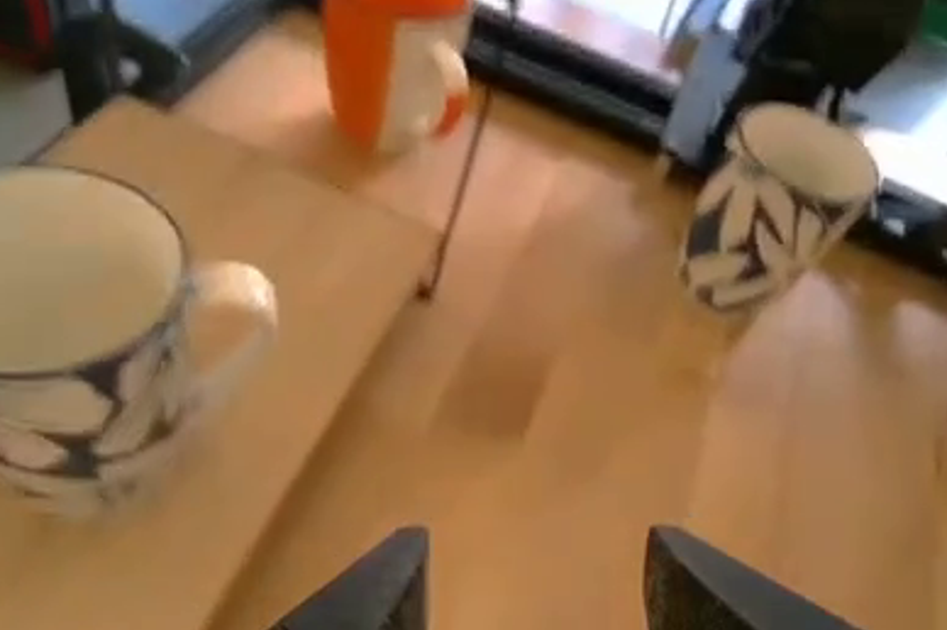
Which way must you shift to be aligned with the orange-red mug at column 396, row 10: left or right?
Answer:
left
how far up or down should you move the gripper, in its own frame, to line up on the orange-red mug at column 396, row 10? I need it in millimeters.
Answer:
up: 118 millimeters
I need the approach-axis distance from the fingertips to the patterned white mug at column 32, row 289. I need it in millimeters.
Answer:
159 millimeters
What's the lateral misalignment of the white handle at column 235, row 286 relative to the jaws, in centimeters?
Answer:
left: 8.4 centimeters
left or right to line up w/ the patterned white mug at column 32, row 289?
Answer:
left
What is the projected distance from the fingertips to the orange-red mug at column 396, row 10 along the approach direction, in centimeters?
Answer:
38.6 centimeters
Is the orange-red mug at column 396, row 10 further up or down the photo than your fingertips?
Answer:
up
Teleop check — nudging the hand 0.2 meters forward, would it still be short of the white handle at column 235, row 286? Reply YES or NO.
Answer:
NO
